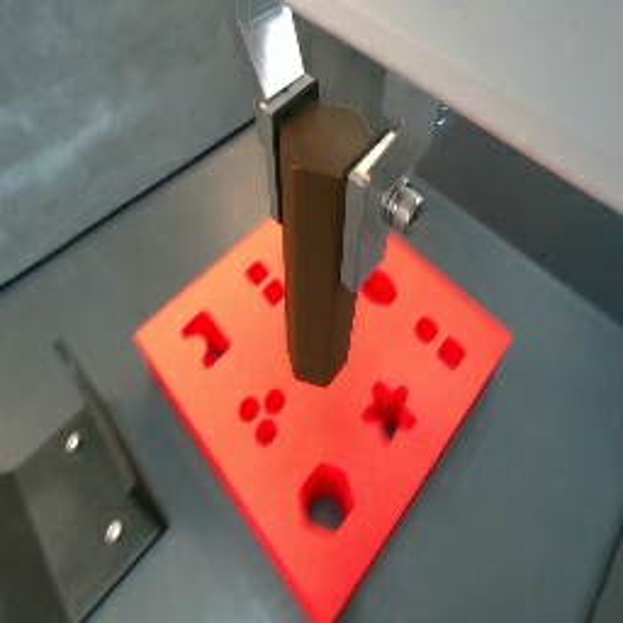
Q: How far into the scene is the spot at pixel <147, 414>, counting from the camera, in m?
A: 0.344 meters
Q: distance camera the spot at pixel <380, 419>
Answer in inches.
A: 12.7 inches
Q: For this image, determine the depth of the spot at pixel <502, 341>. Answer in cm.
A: 31.8 centimeters
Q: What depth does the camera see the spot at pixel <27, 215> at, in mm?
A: 424 millimeters
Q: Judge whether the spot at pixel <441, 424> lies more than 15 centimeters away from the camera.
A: yes
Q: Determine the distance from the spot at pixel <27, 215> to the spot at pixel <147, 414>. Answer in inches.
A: 9.5 inches
